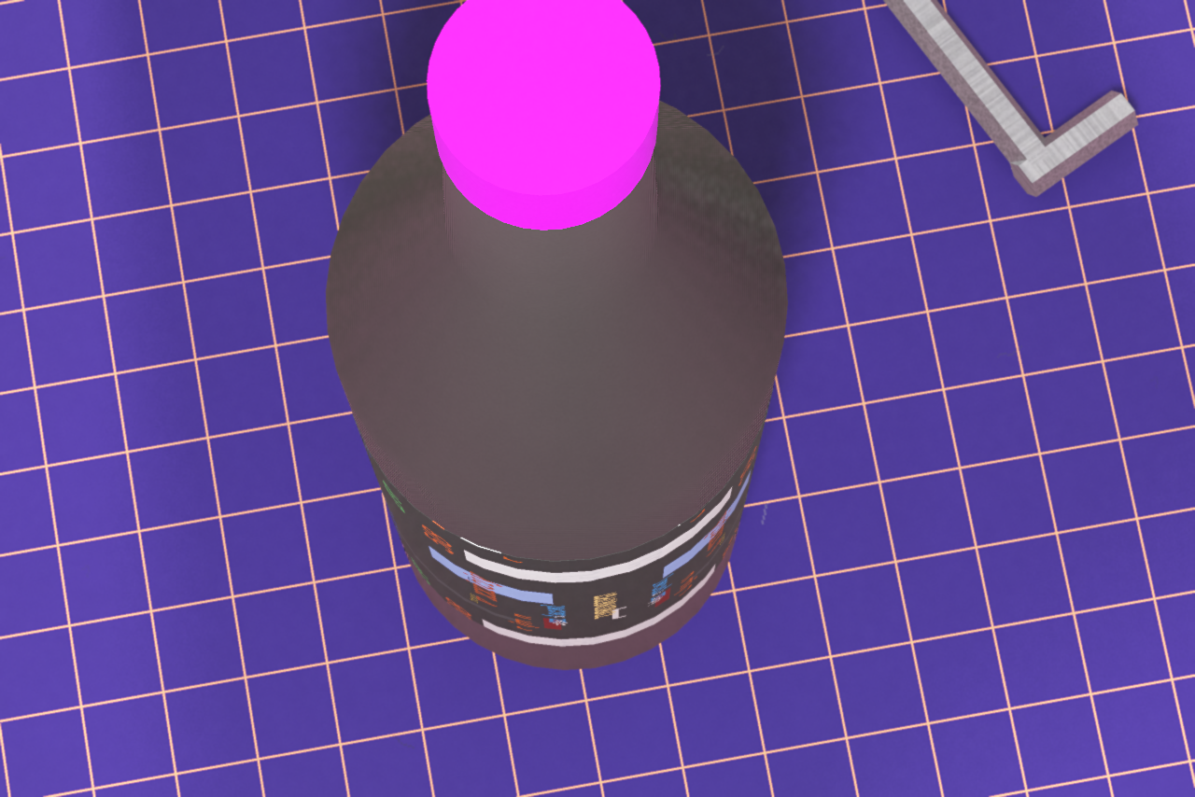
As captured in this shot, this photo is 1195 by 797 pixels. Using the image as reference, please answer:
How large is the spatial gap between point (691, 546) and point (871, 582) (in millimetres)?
124

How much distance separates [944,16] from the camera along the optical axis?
2.361 feet

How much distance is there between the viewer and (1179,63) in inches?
28.55

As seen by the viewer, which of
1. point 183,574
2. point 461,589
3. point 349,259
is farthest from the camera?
point 183,574

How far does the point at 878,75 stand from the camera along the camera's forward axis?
0.725m

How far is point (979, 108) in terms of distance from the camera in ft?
2.348

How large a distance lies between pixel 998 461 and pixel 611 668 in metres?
0.097

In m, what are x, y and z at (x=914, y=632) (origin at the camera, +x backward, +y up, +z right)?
(-0.698, -0.051, 0.070)

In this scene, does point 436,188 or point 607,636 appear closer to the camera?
point 436,188

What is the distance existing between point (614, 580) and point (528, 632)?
6.7 cm

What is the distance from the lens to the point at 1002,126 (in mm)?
713

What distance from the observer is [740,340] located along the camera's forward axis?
0.505m

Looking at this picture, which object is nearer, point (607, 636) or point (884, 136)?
point (607, 636)

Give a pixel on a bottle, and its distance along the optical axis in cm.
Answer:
[558, 336], 47.3 cm

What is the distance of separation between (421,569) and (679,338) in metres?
0.172

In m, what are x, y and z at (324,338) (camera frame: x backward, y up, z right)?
(-0.712, 0.013, -0.061)

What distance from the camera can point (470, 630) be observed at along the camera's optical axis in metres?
0.681

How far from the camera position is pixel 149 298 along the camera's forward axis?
2.343 feet
